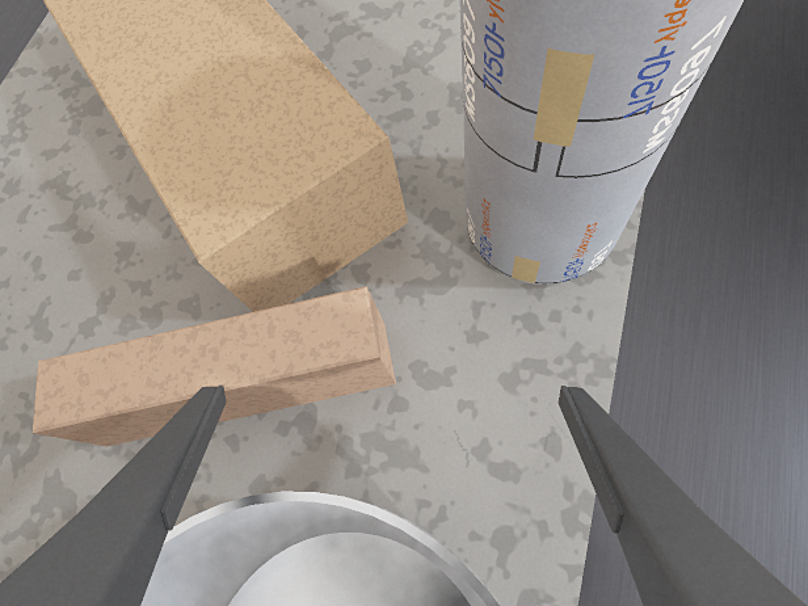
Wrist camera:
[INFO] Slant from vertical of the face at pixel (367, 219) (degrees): 0
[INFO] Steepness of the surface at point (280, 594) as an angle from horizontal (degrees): 0
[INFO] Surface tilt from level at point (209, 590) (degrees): 78
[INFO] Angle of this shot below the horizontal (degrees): 68
